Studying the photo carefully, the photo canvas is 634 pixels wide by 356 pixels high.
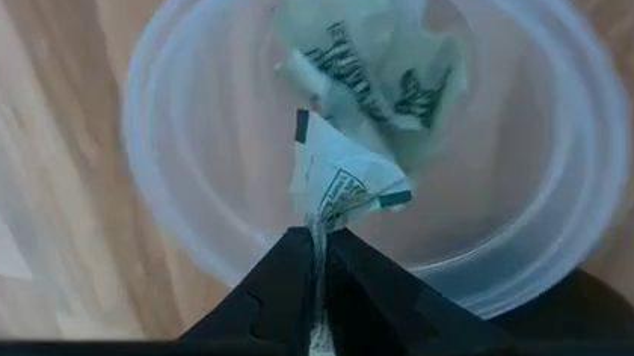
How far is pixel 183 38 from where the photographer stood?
156 mm

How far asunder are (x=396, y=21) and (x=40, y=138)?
0.501ft

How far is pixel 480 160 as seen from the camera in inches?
6.51

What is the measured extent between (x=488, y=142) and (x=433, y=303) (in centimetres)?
10.1

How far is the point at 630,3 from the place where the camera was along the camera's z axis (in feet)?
0.423

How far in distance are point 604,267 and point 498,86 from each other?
8.5cm

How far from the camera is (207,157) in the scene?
18.5 cm

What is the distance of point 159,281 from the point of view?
0.241 metres

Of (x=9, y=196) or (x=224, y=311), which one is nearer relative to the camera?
(x=224, y=311)

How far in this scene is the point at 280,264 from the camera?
8.4cm

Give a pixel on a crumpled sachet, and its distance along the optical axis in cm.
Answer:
(372, 53), 13.9 cm

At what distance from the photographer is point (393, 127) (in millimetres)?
144

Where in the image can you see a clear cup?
(372,113)

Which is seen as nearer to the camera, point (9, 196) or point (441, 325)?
point (441, 325)

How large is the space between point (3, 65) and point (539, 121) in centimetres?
19.0

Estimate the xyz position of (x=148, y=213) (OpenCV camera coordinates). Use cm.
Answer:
(-7.5, 1.6, 21.2)

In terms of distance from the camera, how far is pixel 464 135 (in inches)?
6.32

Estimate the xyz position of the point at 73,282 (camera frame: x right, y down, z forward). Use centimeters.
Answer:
(-13.3, 5.7, 25.7)

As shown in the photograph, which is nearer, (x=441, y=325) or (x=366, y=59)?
(x=441, y=325)
